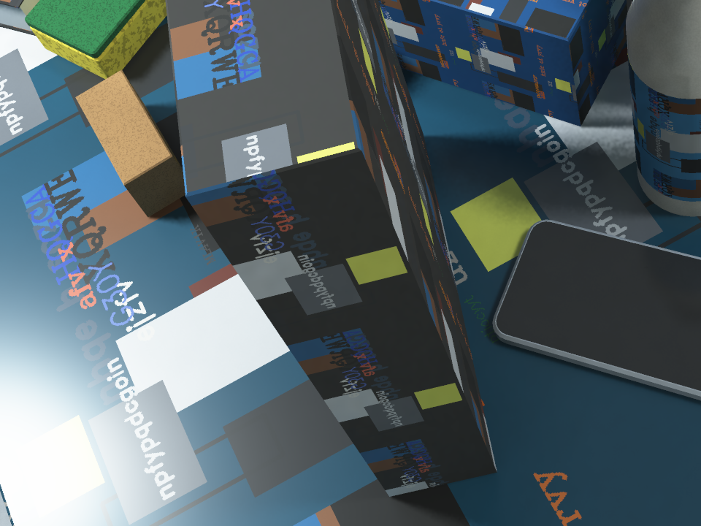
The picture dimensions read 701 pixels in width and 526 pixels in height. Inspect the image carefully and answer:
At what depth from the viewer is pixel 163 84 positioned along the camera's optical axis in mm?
758

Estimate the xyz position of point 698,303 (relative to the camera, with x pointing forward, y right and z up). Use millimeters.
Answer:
(610, 163, -19)

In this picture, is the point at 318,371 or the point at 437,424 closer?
the point at 318,371

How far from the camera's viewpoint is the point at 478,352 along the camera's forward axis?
634mm

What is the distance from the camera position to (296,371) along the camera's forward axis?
0.652m

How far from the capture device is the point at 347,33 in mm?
406

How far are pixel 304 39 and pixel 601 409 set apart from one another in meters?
0.291

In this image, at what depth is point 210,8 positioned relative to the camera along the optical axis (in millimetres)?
397

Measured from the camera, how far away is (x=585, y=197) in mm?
659

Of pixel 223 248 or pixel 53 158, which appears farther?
pixel 53 158

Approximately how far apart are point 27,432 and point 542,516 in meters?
0.268

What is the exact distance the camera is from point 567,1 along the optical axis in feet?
2.048

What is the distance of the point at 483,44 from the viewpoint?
0.656 metres

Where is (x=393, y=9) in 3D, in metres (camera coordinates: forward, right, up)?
(0.671, 0.022, 0.130)

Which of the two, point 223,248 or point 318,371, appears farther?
point 318,371

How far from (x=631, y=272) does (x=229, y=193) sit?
0.308m

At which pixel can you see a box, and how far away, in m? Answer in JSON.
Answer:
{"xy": [133, 143], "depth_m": 0.696}

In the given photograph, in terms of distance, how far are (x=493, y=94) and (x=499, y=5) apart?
0.235 ft
